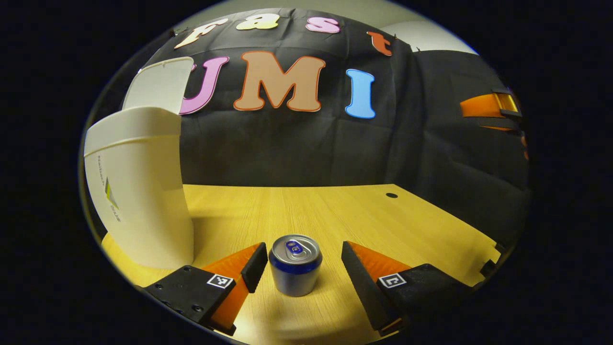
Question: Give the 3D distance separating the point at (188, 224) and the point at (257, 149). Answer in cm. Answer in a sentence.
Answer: Measured in 3D, the distance from the point at (188, 224) to the point at (257, 149) is 39 cm.

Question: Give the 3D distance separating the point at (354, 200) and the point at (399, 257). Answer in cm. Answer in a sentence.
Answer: Measured in 3D, the distance from the point at (354, 200) to the point at (399, 257) is 31 cm.

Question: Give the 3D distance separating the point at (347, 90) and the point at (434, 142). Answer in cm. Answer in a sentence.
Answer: Measured in 3D, the distance from the point at (347, 90) to the point at (434, 142) is 52 cm.

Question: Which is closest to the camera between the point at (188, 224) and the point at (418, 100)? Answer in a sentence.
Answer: Between the point at (188, 224) and the point at (418, 100), the one that comes first in depth is the point at (188, 224).

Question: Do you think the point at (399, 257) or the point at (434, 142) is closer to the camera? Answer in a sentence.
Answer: Of the point at (399, 257) and the point at (434, 142), the camera is closer to the point at (399, 257).

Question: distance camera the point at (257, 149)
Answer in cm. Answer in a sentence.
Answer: In camera coordinates, the point at (257, 149) has a depth of 54 cm.

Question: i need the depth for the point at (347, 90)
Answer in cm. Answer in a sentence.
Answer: In camera coordinates, the point at (347, 90) has a depth of 51 cm.

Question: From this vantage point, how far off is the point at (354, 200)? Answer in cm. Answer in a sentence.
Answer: The camera is separated from the point at (354, 200) by 52 cm.

